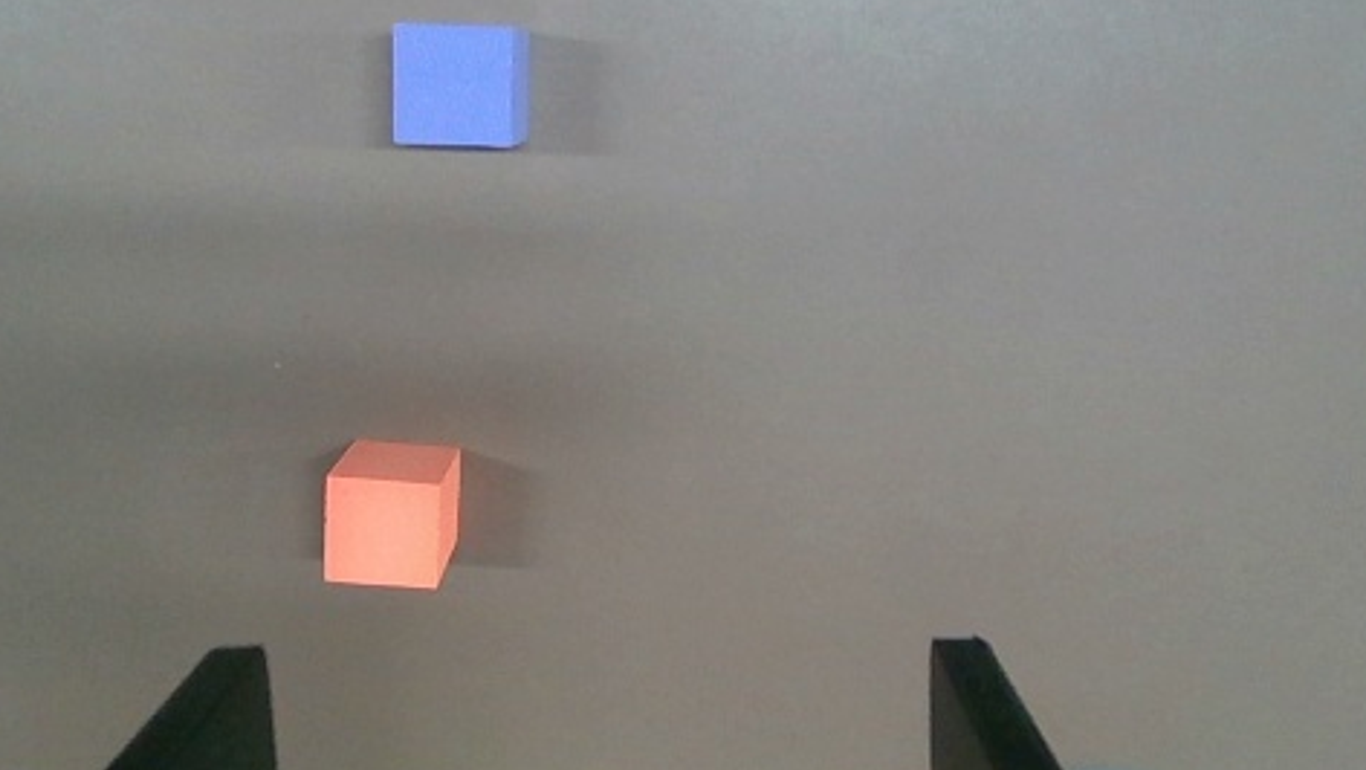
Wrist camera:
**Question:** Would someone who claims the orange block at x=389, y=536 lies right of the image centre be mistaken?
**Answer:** Yes

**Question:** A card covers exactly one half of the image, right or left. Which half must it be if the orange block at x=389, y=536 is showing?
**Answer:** Right

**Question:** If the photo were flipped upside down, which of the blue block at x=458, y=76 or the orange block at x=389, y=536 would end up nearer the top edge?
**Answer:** The orange block

